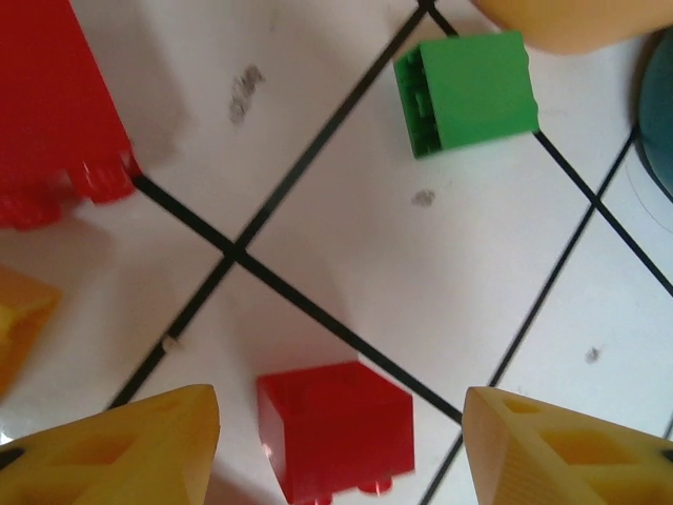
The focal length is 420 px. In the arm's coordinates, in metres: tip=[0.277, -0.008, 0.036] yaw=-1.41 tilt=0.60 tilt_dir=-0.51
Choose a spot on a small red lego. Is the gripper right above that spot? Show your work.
Small red lego: pixel (334, 427)
Spot straight below the gripper: (339, 405)
Offset right in the image: about -0.002 m
Offset up in the image: about -0.005 m
Image right, in the arm's axes = (cos(yaw), sin(yaw)) = (cos(-1.41), sin(-1.41)) = (0.160, -0.987)
Image up, in the arm's axes = (-sin(yaw), cos(yaw)) = (0.987, 0.160)
Move = offset right * image right + offset up * image up = -0.002 * (0.160, -0.987) + (-0.005) * (0.987, 0.160) = (-0.005, 0.001) m
New position = tip + move = (0.277, -0.008) + (-0.005, 0.001) = (0.272, -0.007) m
Distance to move = sqrt((-0.005)^2 + 0.001^2) = 0.005 m
Lined up (within 0.02 m)? 0.005 < 0.02, so yes
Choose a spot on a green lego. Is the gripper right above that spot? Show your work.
Green lego: pixel (470, 92)
Spot straight below the gripper: (339, 405)
Offset right in the image: about 0.048 m
Offset up in the image: about 0.081 m
Image right, in the arm's axes = (cos(yaw), sin(yaw)) = (cos(-1.41), sin(-1.41)) = (0.160, -0.987)
Image up, in the arm's axes = (-sin(yaw), cos(yaw)) = (0.987, 0.160)
Move = offset right * image right + offset up * image up = 0.048 * (0.160, -0.987) + 0.081 * (0.987, 0.160) = (0.088, -0.034) m
New position = tip + move = (0.277, -0.008) + (0.088, -0.034) = (0.365, -0.042) m
Distance to move = sqrt(0.088^2 + (-0.034)^2) = 0.094 m
Lined up (within 0.02 m)? 0.094 >= 0.02, so no
